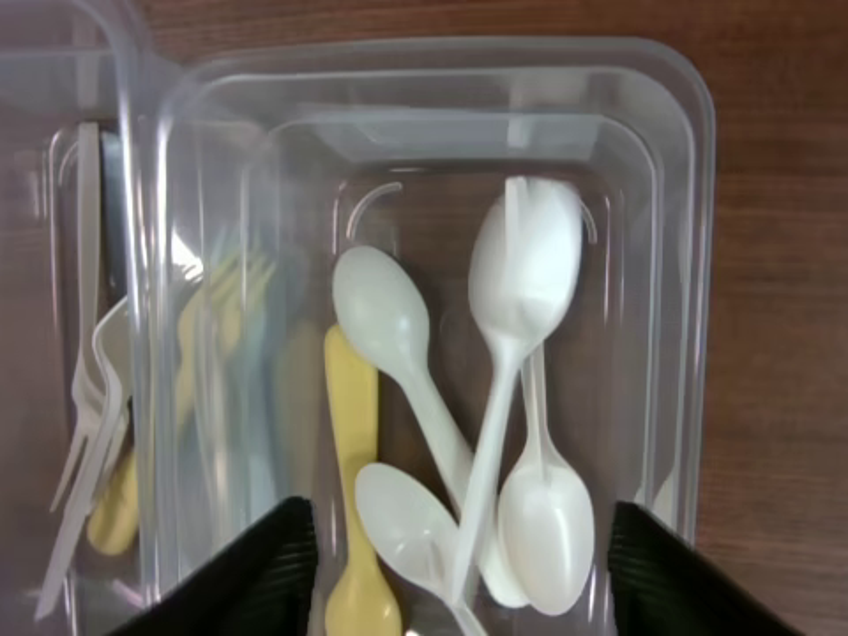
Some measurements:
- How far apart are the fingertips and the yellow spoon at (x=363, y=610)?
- 18 cm
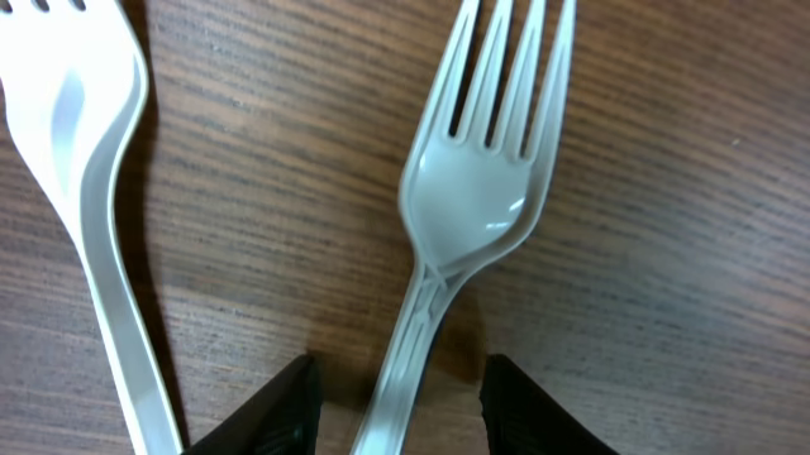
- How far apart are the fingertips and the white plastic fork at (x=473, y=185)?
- 5 cm
